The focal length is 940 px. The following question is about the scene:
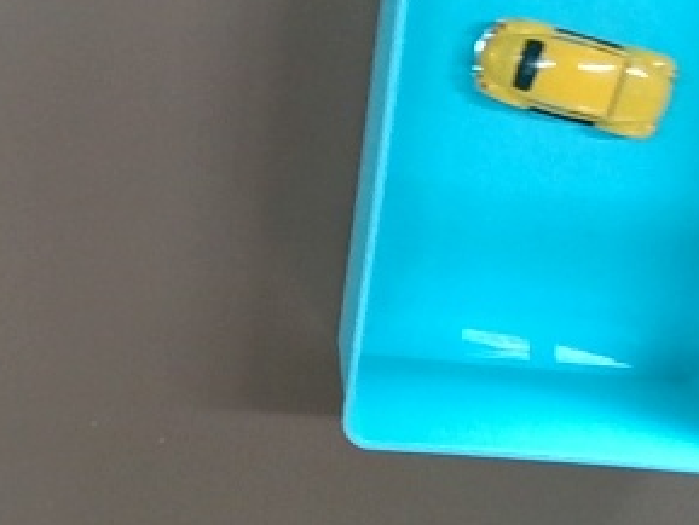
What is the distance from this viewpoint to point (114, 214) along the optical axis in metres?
0.526

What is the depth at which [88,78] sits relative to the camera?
1.652 feet

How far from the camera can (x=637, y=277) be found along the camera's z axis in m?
0.579

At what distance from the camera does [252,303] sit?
1.813ft

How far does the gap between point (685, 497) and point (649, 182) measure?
0.674 ft

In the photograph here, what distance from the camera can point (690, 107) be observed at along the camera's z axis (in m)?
0.555

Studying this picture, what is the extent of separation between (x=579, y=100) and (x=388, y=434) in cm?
20.1

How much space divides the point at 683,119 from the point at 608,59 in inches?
3.10

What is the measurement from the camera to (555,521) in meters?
0.618

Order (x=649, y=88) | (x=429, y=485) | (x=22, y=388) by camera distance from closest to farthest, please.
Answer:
(x=649, y=88), (x=22, y=388), (x=429, y=485)

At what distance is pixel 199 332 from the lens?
0.553m

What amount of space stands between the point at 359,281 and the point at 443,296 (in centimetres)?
10.8

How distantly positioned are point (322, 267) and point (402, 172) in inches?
2.81

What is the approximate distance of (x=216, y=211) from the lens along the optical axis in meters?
0.534

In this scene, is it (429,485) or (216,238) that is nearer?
(216,238)

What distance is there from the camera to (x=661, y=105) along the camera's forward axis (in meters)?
0.525

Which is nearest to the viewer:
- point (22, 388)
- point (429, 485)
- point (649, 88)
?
point (649, 88)

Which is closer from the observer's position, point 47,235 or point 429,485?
point 47,235

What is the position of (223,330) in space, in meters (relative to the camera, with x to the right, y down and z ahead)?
(-0.076, 0.040, 0.555)

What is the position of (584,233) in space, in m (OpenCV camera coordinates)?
(0.134, -0.017, 0.568)

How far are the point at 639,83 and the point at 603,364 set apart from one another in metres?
0.174

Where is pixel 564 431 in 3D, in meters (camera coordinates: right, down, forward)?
(0.109, 0.087, 0.508)
